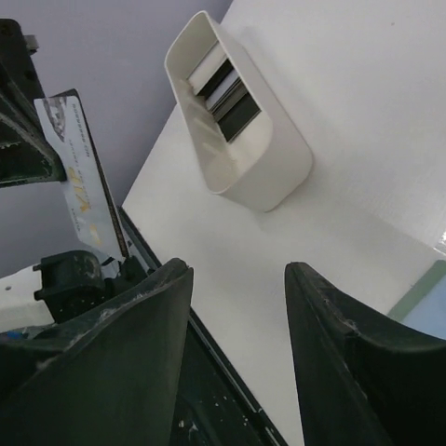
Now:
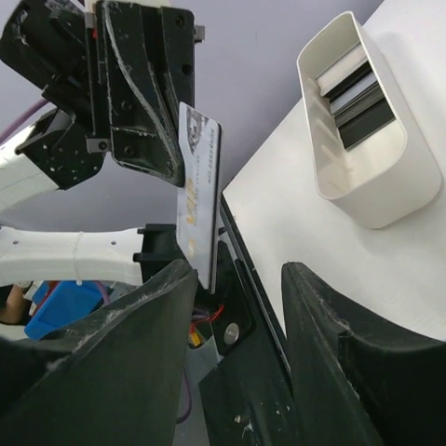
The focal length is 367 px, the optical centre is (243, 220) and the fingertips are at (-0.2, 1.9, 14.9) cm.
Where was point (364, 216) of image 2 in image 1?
[254, 202]
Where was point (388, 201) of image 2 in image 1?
[271, 184]
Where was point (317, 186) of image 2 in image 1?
[205, 183]
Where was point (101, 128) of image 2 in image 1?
out of view
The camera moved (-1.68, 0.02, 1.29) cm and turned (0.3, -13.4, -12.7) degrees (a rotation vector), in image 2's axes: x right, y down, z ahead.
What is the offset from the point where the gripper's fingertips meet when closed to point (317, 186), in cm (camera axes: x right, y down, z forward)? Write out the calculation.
Match in image 1: (205, 183)
Lens distortion: small
With the camera's turn undone = (205, 183) rotated by (-0.3, 13.4, 12.7) degrees = (299, 187)
Disparity in x = 299 - 317 = -18 px
Pixels from centre = 299 - 243 = 56 px
Depth = (focal length * move right - pixels from centre * move ahead) / disparity = (367 * (-1.68) - 56 * 1.29) / (-18) = (-616.56 - 72.24) / (-18) = -688.8 / (-18) = 38.3 cm
Right of the camera = (x - centre x) * depth / focal length = (317 - 243) * 38.3 / 367 = 7.7 cm
Down from the camera = (y - centre y) * depth / focal length = (186 - 220) * 38.3 / 367 = -3.5 cm
From the fingertips = (right, down, depth) - fingertips = (7.7, -3.5, 38.3) - (-0.2, 1.9, 14.9) = (7.9, -5.4, 23.4) cm
Would the fingertips close on that exact spot? no
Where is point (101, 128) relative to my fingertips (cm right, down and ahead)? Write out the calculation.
Match in image 1: out of view, so can't triangulate
Depth by eye: about 25.2 cm
Right of the camera: about -9.9 cm
Down from the camera: about -6.4 cm
From the fingertips = (right, down, depth) - fingertips = (-9.9, -6.4, 25.2) - (-0.2, 1.9, 14.9) = (-9.7, -8.3, 10.3) cm
Would the fingertips close on that exact spot? no
